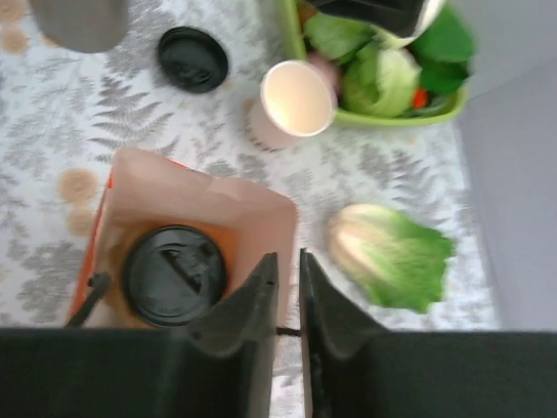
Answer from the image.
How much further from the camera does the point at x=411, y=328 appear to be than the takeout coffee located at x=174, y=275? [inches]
The point at x=411, y=328 is 9.3in farther back.
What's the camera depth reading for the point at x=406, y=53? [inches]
It's 21.9in away.
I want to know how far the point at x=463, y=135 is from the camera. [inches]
27.2in, roughly.
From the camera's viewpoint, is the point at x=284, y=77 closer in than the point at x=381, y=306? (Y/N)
Y
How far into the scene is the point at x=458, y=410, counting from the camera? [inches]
I'd estimate 1.2in.
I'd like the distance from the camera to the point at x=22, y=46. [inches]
Looks like 17.8in.
